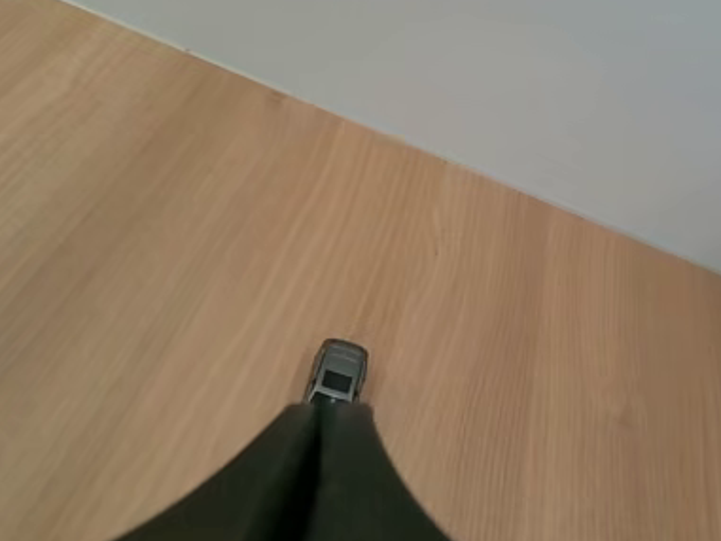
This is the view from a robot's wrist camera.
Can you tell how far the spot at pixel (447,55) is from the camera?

Somewhere near 47.0 cm.

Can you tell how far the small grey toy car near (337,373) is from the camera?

Somewhere near 35.6 cm.

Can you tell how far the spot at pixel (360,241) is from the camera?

Somewhere near 44.5 cm.

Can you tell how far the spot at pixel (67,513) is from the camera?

Somewhere near 30.4 cm.

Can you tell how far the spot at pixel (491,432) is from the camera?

Somewhere near 38.4 cm.

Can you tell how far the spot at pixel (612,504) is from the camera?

Somewhere near 37.7 cm.

